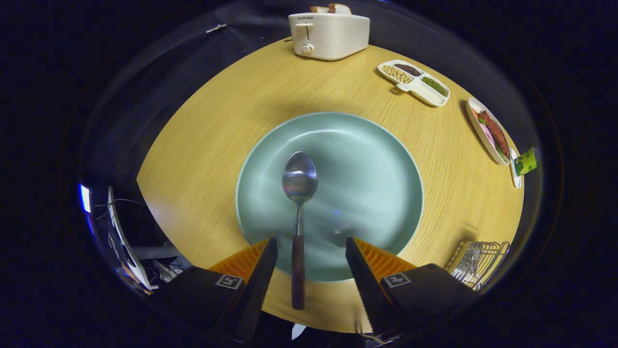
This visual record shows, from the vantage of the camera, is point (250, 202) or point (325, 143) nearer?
point (250, 202)

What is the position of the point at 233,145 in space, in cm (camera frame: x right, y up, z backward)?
(-11.1, 5.6, -19.7)

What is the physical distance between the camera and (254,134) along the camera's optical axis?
0.656ft

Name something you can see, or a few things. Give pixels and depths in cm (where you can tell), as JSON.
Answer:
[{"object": "bench", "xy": [202, 145], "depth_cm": 20.2}, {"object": "green plate", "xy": [381, 159], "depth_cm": 17.4}, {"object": "wire cutlery holder", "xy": [480, 264]}]

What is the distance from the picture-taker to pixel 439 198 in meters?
0.16

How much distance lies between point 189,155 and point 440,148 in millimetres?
401

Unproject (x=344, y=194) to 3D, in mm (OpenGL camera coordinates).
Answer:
(34, -17, -168)

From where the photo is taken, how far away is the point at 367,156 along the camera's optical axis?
177 mm

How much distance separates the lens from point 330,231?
158mm

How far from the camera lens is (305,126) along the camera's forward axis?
180 mm

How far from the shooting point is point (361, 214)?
16.1 centimetres

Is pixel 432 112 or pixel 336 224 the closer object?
pixel 336 224

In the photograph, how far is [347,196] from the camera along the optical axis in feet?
0.55

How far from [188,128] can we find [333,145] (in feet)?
0.91

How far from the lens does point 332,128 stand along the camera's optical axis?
0.606 feet

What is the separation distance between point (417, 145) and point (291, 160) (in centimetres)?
17.6

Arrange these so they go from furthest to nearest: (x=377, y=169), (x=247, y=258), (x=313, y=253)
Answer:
(x=377, y=169) > (x=313, y=253) > (x=247, y=258)
